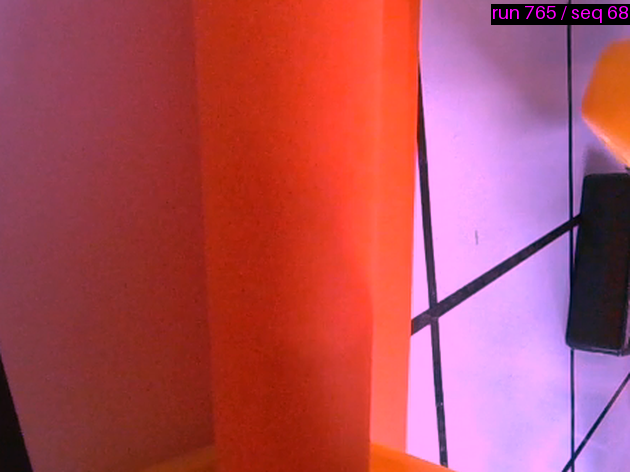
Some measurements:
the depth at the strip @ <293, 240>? 4.5 cm
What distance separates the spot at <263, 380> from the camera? 4.6 cm
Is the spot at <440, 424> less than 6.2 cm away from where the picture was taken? no
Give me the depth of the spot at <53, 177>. 6.9 cm
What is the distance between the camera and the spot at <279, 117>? 4.4 cm
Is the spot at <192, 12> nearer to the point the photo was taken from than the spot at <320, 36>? no
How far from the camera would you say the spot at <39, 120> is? 6.7 cm
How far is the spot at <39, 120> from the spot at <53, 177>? 0.7 cm
